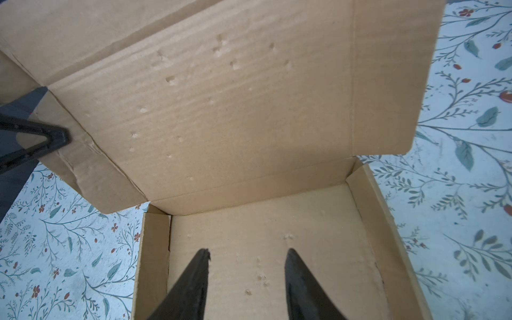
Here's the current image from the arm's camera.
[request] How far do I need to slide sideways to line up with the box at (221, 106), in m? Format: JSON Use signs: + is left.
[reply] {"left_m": 0.020}
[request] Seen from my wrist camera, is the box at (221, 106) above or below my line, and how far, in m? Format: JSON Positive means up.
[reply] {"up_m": 0.053}
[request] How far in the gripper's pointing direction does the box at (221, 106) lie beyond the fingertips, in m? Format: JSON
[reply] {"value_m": 0.095}
